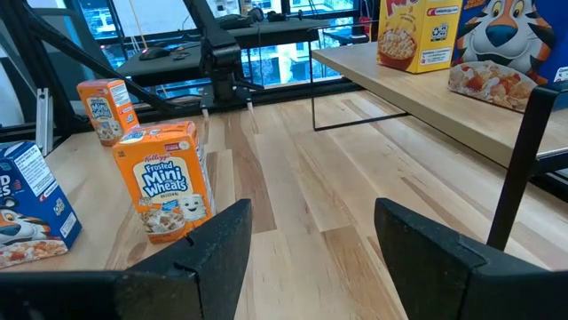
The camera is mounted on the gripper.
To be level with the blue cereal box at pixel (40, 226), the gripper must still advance 0.156 m.
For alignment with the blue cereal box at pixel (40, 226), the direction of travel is left.
